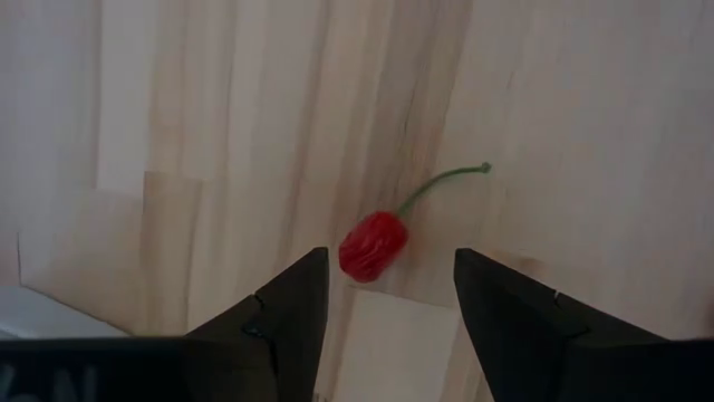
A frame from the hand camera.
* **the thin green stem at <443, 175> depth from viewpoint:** 13.1 cm
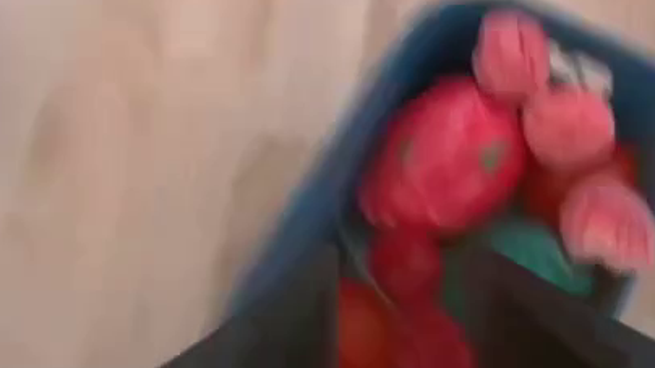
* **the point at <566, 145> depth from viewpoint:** 16.6 cm
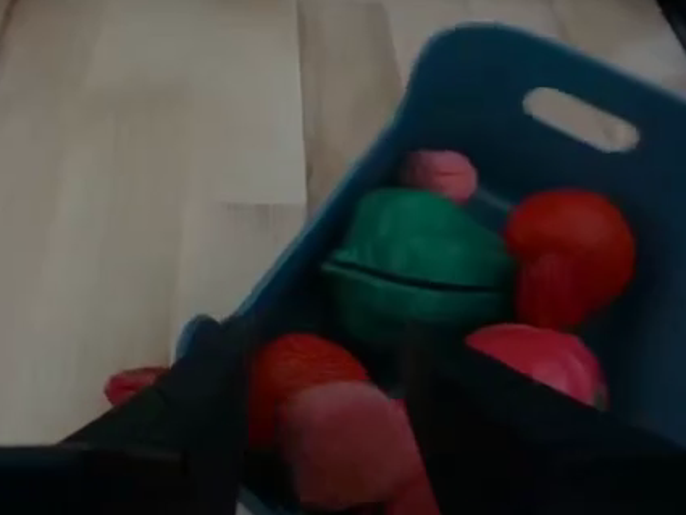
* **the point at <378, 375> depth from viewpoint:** 15.9 cm
